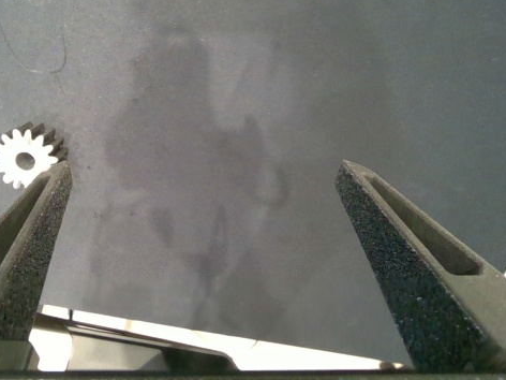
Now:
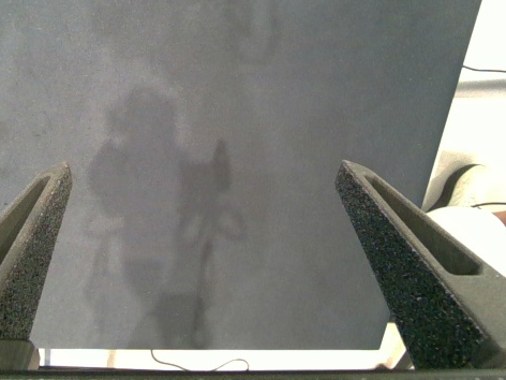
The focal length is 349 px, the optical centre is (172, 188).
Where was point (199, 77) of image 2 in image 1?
[325, 56]
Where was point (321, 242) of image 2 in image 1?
hidden
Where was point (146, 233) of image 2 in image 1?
[229, 218]
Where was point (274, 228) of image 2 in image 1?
hidden
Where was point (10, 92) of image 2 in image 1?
[113, 47]
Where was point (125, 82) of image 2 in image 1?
[241, 51]
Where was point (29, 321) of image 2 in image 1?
on the gripper
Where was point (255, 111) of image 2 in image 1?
[378, 102]
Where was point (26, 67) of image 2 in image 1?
[135, 20]
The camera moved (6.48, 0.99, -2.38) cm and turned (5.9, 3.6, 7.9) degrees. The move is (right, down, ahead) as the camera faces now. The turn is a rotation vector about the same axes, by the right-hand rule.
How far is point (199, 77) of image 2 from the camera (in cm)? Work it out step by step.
Same point in image 1: (325, 56)
Lens distortion: small
Corrected for the turn = (325, 56) rotated by (-5.9, -3.6, -7.9) degrees = (279, 81)
Shift in x = 279 − 199 = 80 px
Pixels from centre = 279 − 172 = 107 px
Depth = (focal length × move right − pixels from centre × move ahead) / shift = (349 × 6.48 − 107 × (-2.38)) / 80 = (2261.52 − (-254.66)) / 80 = 2516.18 / 80 = 31.5 cm
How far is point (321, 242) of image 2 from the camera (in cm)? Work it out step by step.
Same point in image 1: hidden, so can't triangulate
Depth by eye ≈ 36.9 cm
